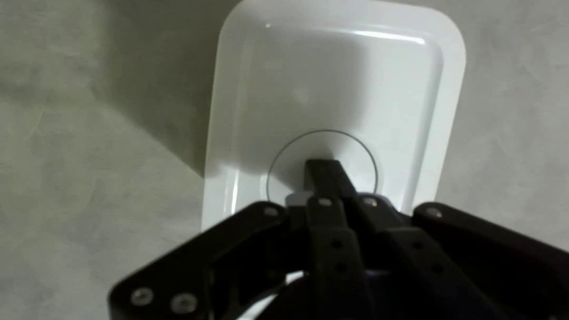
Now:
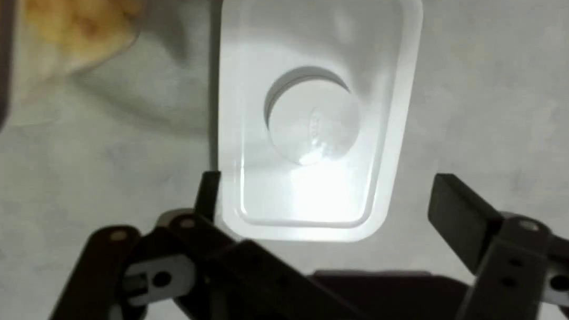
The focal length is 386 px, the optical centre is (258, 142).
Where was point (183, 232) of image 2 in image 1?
on the gripper
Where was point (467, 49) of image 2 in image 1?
[532, 161]
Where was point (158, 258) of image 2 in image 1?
on the gripper
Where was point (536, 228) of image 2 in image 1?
on the gripper
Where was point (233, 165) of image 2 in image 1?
hidden
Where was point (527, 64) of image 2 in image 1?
out of view
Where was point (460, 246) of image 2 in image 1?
on the gripper
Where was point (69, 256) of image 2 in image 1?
out of view
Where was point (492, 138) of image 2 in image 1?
[559, 211]
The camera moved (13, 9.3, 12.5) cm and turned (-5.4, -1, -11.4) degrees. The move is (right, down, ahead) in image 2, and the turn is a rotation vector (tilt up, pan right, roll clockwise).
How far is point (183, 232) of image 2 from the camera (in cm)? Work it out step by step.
Same point in image 1: it moves with the camera, so can't triangulate
Depth by eye ~ 11.1 cm
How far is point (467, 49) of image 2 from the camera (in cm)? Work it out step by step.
Same point in image 1: (532, 161)
Lens distortion: small
Without the rotation = (532, 161) rotated by (5.4, 1, 11.4) degrees = (535, 180)
Shift in y = 180 - 49 = 131 px
Pixels from centre = 180 - 142 = 38 px
Depth = (focal length * move down - pixels from centre * move ahead) / shift = (386 * 9.3 - 38 * 12.5) / 131 = (3589.8 - 475) / 131 = 3114.8 / 131 = 23.8 cm
